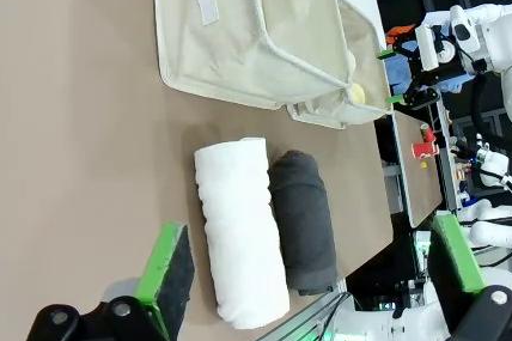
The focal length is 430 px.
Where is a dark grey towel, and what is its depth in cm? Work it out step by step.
Pixel: (306, 221)
Edge pixels: (290, 150), (316, 293)
Apparent size = sqrt((316 - 290)^2 + (293 - 150)^2) = 145 px
Physical size ≈ 21.0 cm
Distance from the camera = focal length * physical size / apparent size = 430 * 21.0 / 145 = 62.3 cm
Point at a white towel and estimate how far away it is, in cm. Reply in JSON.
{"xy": [239, 229], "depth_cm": 44.3}
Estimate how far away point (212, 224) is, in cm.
44.8
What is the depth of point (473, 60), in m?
0.718
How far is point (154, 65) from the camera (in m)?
0.462
